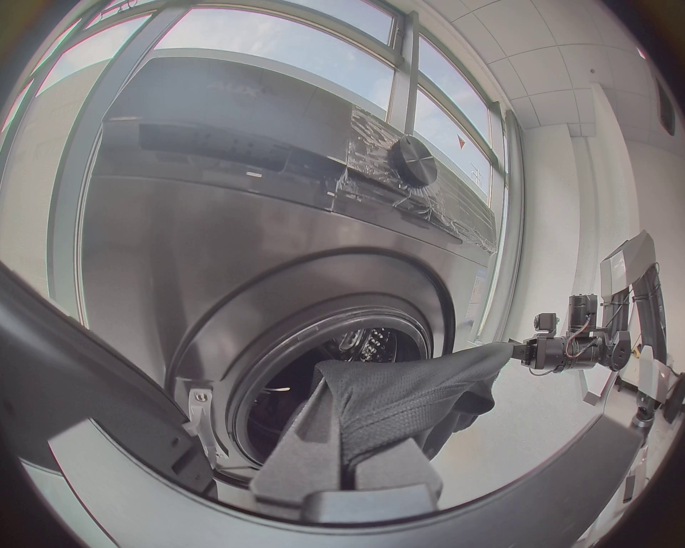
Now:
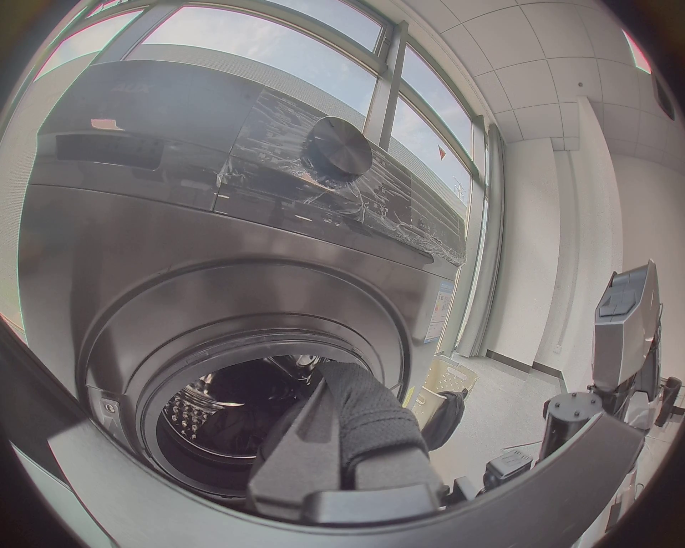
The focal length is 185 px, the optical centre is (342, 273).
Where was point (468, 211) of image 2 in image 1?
[489, 199]
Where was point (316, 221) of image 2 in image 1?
[399, 219]
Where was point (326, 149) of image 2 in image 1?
[408, 163]
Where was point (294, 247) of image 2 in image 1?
[385, 240]
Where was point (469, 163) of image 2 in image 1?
[487, 151]
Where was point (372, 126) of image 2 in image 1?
[395, 118]
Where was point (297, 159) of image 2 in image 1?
[389, 171]
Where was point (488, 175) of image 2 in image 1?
[507, 162]
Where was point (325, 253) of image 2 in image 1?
[404, 245]
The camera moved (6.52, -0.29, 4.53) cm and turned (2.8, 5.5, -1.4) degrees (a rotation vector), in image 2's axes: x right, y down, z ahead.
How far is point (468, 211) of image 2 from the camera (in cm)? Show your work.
Same point in image 1: (489, 199)
Lens distortion: too large to triangulate
Depth ≈ 166.7 cm
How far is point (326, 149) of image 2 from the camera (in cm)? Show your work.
Same point in image 1: (408, 163)
Lens distortion: too large to triangulate
Depth ≈ 12.9 cm
